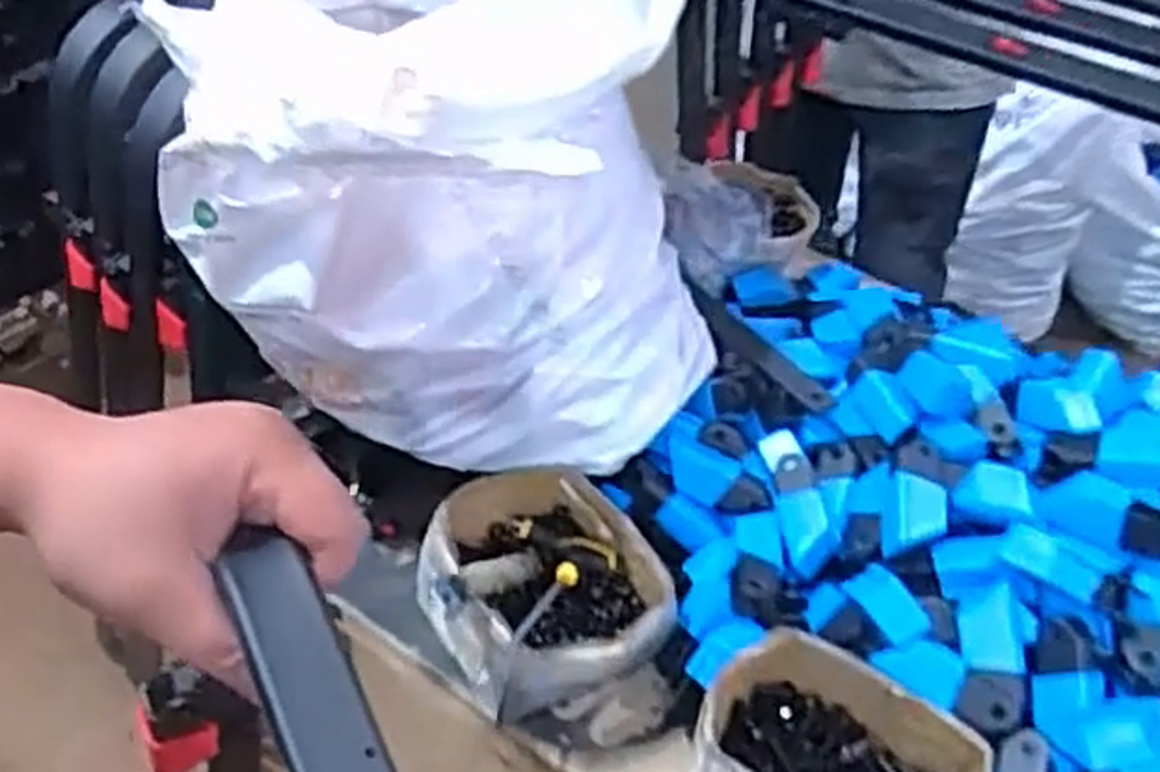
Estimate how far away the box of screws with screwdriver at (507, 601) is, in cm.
79.9
